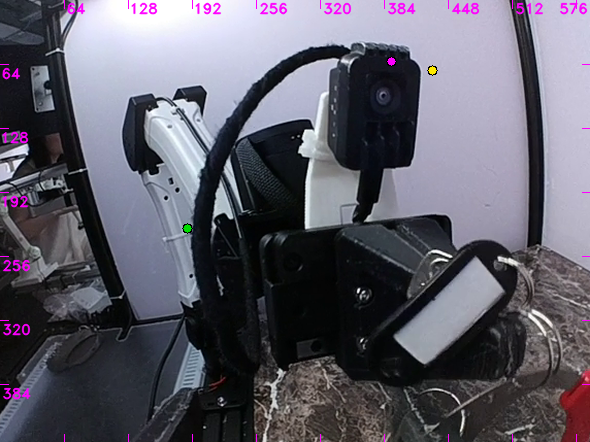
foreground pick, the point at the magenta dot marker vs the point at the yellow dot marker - the point at the magenta dot marker
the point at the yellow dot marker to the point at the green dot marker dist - 568mm
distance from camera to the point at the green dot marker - 442mm
